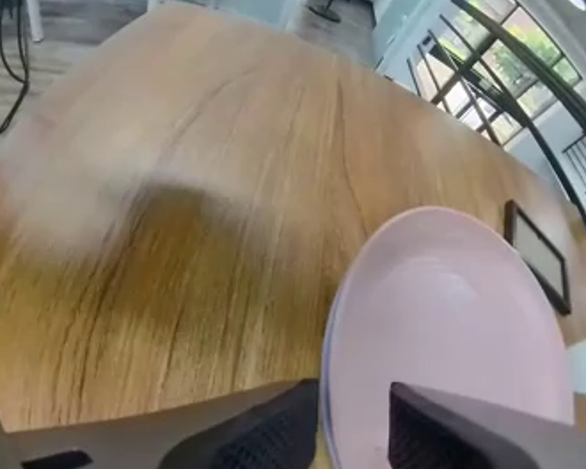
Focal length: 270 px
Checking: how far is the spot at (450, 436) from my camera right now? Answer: 2.1 inches
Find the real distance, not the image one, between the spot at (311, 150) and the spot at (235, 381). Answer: 7.3 inches
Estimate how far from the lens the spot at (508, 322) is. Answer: 6.7 inches
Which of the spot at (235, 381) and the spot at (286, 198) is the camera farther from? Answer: the spot at (286, 198)
